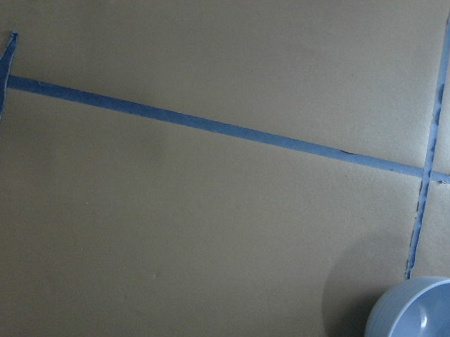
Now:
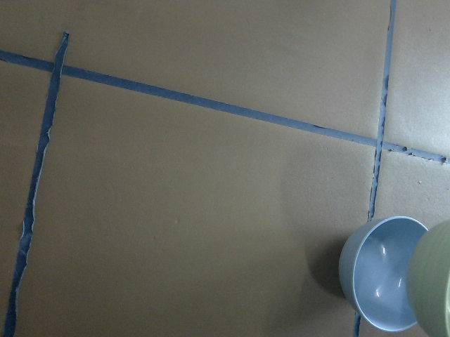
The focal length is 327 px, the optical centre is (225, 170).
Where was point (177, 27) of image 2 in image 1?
[162, 23]
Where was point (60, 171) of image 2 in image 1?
[3, 213]
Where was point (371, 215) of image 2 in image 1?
[410, 265]
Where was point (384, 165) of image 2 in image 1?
[432, 201]
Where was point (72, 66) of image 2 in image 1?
[21, 76]
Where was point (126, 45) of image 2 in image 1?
[94, 48]
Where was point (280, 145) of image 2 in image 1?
[295, 177]
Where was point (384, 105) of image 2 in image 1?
[436, 124]
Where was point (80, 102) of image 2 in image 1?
[30, 124]
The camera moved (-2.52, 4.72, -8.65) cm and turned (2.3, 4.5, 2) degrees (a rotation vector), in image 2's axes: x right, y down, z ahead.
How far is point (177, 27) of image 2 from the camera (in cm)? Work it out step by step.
Same point in image 1: (162, 23)
Lens distortion: small
With the camera's turn undone = (162, 23) rotated by (-2.3, -4.5, -2) degrees = (131, 39)
Shift in x = 131 - 177 = -46 px
Pixels from centre = 131 - 225 = -94 px
Depth = (focal length * move right - pixels from centre * move ahead) / shift = (327 * (-2.52) - (-94) * (-8.65)) / (-46) = (-824.04 - 813.1) / (-46) = -1637.14 / (-46) = 35.6 cm
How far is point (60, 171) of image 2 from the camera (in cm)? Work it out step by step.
Same point in image 1: (3, 213)
Lens distortion: small
With the camera's turn undone = (3, 213) rotated by (-2.3, -4.5, -2) degrees = (-36, 238)
Shift in x = -36 - 60 = -96 px
Pixels from centre = -36 - 225 = -261 px
Depth = (focal length * move right - pixels from centre * move ahead) / shift = (327 * (-2.52) - (-261) * (-8.65)) / (-96) = (-824.04 - 2257.65) / (-96) = -3081.69 / (-96) = 32.1 cm
